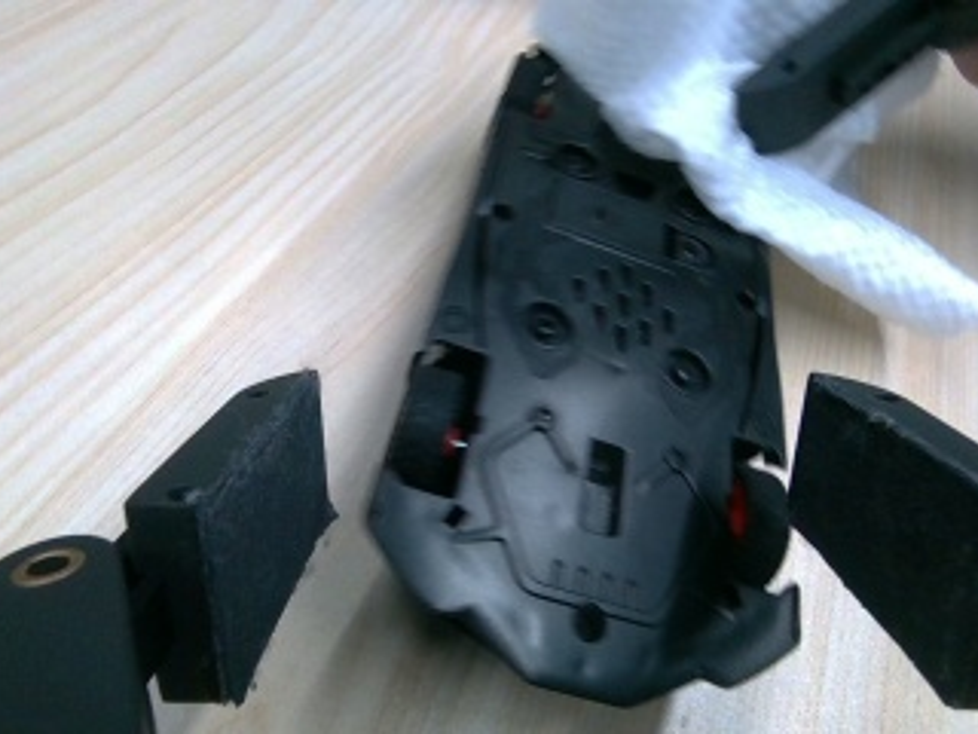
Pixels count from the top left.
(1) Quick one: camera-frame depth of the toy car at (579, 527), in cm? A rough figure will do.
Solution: 9 cm.
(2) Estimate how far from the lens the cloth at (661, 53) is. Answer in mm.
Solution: 137 mm.
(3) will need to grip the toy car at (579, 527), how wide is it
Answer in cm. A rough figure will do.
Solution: 6 cm.
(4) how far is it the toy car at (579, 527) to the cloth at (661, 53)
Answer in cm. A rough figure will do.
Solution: 10 cm.
